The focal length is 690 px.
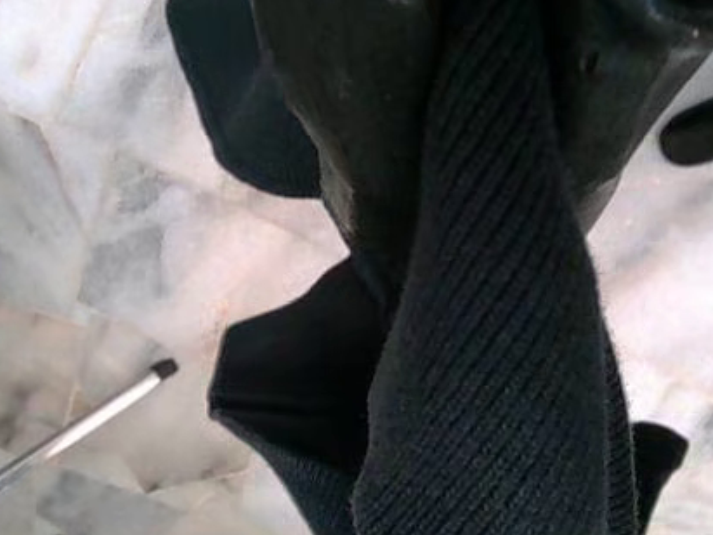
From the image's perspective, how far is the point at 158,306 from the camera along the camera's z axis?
3.295 feet

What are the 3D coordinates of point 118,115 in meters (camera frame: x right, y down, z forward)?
(-0.295, -0.189, 0.896)

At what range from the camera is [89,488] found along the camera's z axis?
1.19 m

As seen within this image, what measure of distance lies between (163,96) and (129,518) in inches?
28.73

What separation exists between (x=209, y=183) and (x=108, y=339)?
0.31 meters

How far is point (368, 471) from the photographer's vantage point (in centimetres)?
6.7

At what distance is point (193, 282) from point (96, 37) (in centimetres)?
32.9

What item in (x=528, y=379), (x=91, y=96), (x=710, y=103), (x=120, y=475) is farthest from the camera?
(x=120, y=475)

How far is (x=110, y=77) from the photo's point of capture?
87.8 centimetres

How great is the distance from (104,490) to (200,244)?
512mm

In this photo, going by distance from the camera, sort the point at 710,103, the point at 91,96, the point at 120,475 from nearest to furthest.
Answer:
the point at 710,103 < the point at 91,96 < the point at 120,475

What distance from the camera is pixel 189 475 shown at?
44.31 inches

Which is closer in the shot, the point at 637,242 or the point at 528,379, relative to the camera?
the point at 528,379

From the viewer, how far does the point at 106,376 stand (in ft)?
3.53

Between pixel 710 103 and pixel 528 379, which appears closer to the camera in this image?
pixel 528 379

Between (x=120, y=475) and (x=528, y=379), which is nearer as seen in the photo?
(x=528, y=379)

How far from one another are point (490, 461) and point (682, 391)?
92.9cm

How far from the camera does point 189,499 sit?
45.18 inches

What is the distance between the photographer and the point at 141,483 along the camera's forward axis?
1155mm

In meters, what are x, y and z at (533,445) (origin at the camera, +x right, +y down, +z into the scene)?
(0.015, 0.016, 0.059)

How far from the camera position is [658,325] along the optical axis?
83.9 cm

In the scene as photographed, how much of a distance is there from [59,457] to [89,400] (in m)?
0.14

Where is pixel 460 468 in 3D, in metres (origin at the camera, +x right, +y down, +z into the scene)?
(0.009, 0.018, 0.059)
